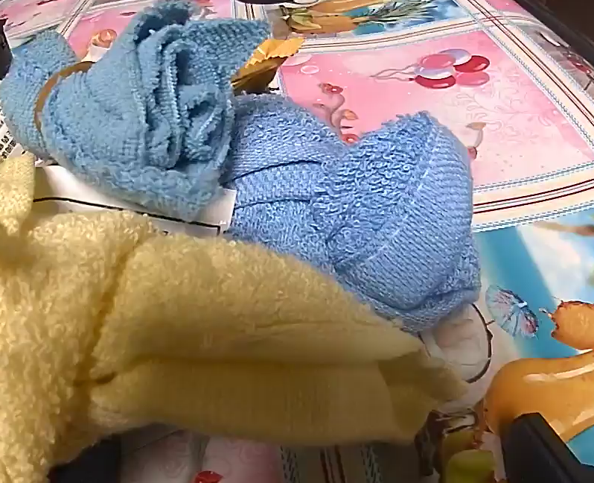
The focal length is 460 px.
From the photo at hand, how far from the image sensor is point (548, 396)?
0.369 feet

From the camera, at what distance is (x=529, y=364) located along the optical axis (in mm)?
120

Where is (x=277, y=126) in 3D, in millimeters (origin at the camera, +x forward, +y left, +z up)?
(115, 5, 29)

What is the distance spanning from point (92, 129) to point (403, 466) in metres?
0.107

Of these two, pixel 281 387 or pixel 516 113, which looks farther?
pixel 516 113

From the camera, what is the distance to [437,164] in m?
0.102

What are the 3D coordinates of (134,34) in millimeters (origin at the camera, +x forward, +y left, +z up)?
(88, 35, 45)

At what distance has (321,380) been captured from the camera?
0.256 feet

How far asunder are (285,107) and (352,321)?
6.7 cm

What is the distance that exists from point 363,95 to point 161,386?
184mm

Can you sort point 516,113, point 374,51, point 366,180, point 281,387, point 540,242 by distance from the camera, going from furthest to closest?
point 374,51, point 516,113, point 540,242, point 366,180, point 281,387

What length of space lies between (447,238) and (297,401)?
51mm

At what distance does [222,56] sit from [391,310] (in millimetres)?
69

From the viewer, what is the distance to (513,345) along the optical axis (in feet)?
0.409

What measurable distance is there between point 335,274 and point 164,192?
0.043 meters

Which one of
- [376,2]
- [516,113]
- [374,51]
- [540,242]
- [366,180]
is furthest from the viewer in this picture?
[376,2]

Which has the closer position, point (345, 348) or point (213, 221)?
point (345, 348)

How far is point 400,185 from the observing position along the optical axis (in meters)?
0.104

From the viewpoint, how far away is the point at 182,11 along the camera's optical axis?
0.091 m

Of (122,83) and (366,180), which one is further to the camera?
(366,180)

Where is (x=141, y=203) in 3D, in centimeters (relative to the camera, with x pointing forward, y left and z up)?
(9.0, 3.2, 0.8)

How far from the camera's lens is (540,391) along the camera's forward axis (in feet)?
0.374

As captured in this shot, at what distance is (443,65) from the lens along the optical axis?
0.227m
